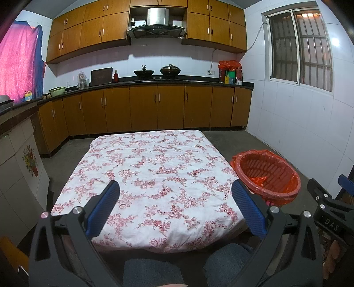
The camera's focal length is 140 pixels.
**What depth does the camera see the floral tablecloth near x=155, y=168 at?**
Depth: 16.7 in.

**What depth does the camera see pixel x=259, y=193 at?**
Depth: 12.3 in.

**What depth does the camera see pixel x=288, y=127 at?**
Depth: 50.1 in.

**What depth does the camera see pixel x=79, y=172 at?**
Depth: 14.6 in.

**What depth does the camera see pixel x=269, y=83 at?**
Depth: 57.6 in.

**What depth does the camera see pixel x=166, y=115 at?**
Depth: 73.5 in.

